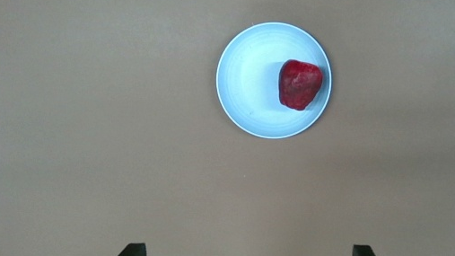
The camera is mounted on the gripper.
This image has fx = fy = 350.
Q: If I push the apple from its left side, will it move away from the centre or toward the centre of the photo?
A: away from the centre
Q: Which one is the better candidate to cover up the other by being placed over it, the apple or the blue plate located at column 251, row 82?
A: the blue plate
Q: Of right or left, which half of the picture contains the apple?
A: right
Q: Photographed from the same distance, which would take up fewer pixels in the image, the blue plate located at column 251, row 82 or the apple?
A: the apple
